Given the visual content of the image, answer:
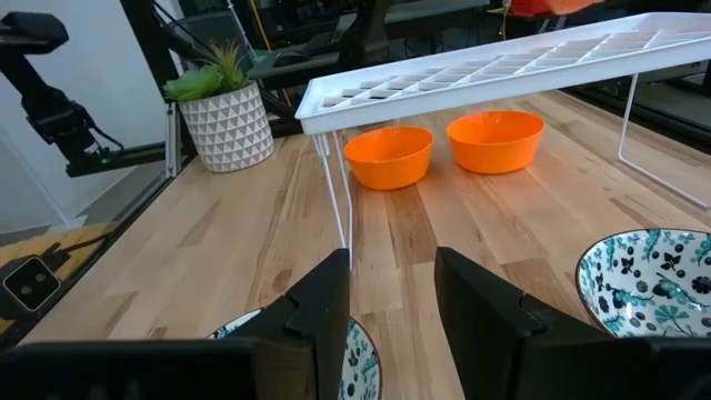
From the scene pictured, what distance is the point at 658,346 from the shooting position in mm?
35

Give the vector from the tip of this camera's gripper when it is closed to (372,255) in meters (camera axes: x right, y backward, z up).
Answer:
(0.001, -0.246, -0.036)

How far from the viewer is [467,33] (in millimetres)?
1144

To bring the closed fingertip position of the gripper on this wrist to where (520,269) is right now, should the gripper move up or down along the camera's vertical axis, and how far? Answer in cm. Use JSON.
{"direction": "down", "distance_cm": 4.0}

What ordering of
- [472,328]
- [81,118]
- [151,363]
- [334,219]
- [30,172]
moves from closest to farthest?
1. [151,363]
2. [472,328]
3. [334,219]
4. [81,118]
5. [30,172]

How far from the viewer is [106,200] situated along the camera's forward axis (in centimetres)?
265.3

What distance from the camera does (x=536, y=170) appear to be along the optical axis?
436mm

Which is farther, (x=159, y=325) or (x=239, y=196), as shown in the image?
(x=239, y=196)

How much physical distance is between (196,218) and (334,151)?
24.6 cm

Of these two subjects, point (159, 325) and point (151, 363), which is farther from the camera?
point (159, 325)

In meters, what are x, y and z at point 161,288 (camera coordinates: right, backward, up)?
(-0.207, -0.369, -0.092)

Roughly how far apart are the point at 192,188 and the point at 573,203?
0.55 metres

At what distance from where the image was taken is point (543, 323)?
0.06 m

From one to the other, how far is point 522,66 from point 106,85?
314.0 cm

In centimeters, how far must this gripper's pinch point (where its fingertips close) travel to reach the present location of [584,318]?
21.4

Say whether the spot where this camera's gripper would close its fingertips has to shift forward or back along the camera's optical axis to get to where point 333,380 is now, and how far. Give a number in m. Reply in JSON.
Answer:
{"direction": "back", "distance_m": 0.032}

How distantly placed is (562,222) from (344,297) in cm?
32.3

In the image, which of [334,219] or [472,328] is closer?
[472,328]

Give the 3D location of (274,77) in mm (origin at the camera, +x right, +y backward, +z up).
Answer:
(-277, -1151, 397)

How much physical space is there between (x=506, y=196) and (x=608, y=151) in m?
0.16

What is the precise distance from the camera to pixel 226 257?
399 millimetres

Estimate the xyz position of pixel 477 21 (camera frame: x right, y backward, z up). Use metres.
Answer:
(0.356, -1.092, 0.548)

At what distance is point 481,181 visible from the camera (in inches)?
17.21

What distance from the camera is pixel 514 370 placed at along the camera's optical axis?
0.06m

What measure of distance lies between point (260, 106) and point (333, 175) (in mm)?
204

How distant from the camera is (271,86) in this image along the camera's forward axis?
1167 millimetres

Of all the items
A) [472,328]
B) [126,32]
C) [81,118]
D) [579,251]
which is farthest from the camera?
[126,32]
